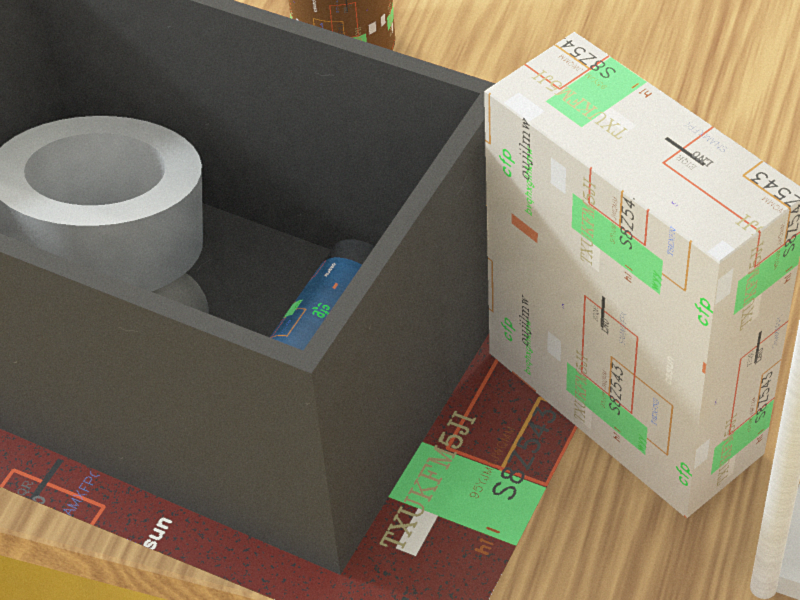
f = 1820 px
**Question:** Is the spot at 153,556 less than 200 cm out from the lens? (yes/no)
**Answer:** Yes

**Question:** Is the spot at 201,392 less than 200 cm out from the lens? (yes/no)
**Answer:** Yes

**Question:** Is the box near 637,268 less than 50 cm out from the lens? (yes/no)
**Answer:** No

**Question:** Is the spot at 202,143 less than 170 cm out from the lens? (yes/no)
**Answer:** Yes

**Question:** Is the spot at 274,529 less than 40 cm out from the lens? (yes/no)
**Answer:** No

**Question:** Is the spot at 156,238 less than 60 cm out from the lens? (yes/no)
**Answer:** No

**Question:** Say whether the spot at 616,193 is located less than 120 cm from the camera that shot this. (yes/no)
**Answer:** Yes

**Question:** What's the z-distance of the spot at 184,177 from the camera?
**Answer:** It's 98.7 cm away.

